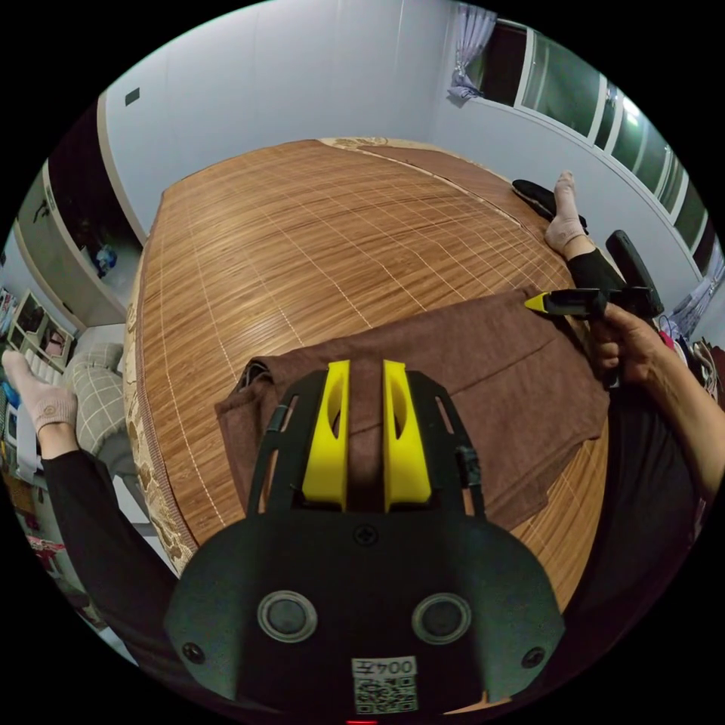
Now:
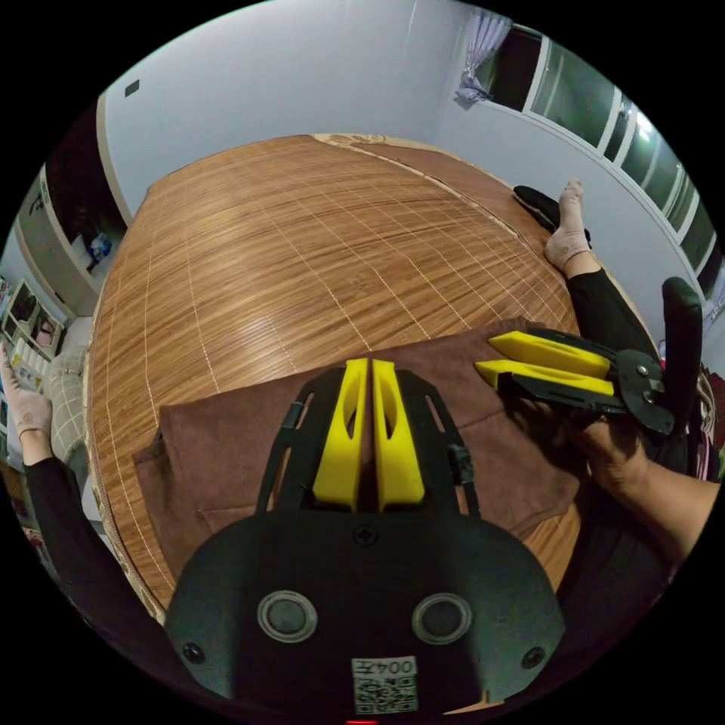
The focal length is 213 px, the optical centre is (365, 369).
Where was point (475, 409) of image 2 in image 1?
[511, 350]
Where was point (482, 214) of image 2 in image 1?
[489, 208]
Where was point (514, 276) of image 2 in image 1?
[522, 259]
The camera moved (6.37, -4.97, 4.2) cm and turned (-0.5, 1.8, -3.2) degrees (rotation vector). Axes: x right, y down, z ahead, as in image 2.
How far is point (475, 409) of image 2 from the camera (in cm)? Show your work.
Same point in image 1: (511, 350)
Lens distortion: too large to triangulate
Depth by eye ≈ 17.2 cm
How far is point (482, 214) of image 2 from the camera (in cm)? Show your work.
Same point in image 1: (489, 208)
Lens distortion: too large to triangulate
Depth by eye ≈ 40.5 cm
